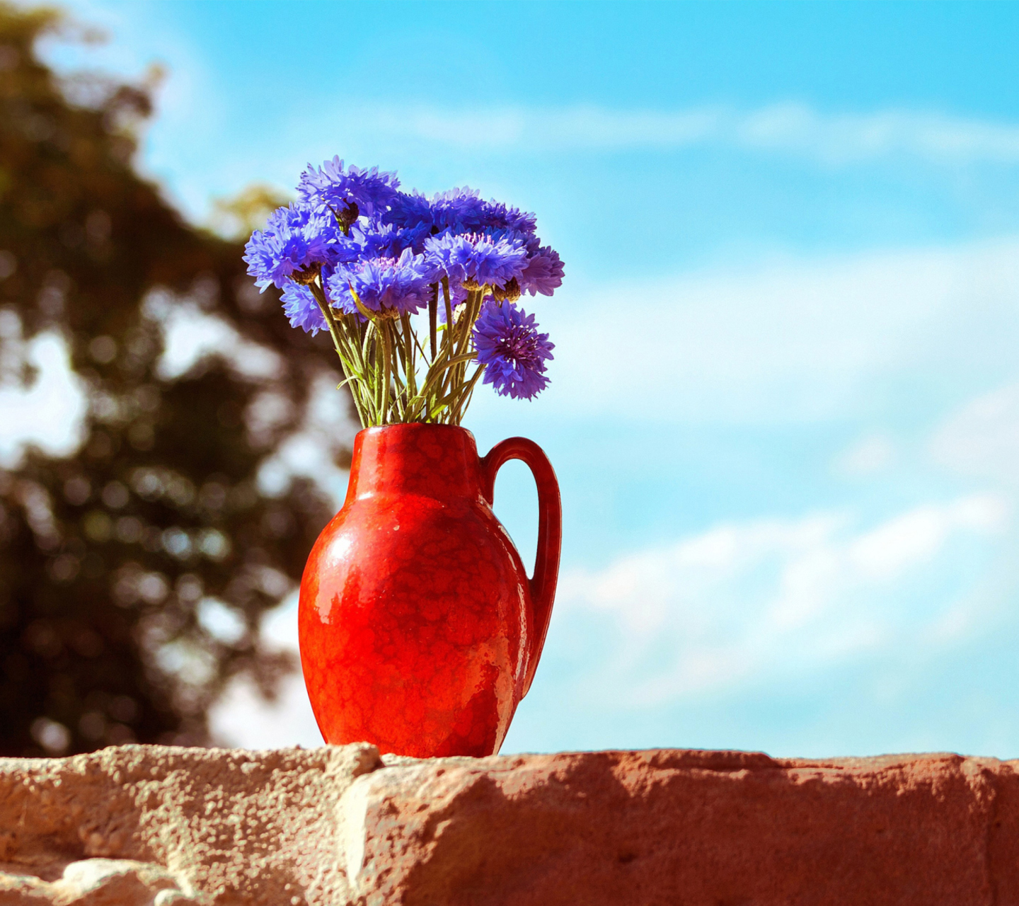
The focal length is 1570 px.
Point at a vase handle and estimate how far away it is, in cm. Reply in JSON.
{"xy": [544, 531], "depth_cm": 79.4}
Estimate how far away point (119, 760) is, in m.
0.664
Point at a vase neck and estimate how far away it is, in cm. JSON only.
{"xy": [415, 461], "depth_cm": 74.9}
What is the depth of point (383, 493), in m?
0.750
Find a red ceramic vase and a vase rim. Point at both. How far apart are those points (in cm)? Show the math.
Red ceramic vase: at (425, 595), depth ≈ 71.3 cm
Vase rim: at (412, 428), depth ≈ 75.0 cm
Offset across the image ≈ 7.7 cm
Depth offset = 75.0 - 71.3 = 3.7 cm
Total distance = √(offset across the image² + depth offset²) = √(7.7² + 3.7²) = 8.5 cm
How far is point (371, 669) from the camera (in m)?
0.710
